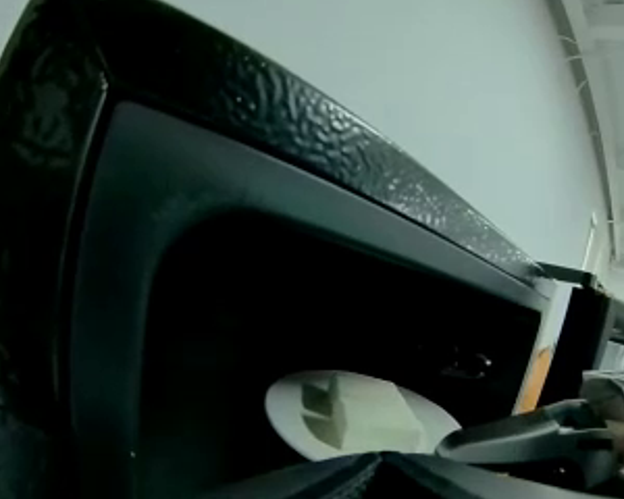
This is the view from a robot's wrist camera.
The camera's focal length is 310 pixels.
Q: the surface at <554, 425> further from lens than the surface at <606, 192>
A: no
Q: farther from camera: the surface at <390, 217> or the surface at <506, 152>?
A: the surface at <506, 152>
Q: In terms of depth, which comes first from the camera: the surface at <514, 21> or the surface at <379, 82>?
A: the surface at <379, 82>
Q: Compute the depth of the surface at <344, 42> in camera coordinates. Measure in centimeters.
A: around 65 cm
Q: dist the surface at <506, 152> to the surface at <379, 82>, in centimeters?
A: around 79 cm
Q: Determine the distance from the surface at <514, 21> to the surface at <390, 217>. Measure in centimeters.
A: around 162 cm
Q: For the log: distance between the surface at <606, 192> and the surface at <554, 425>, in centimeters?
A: around 450 cm
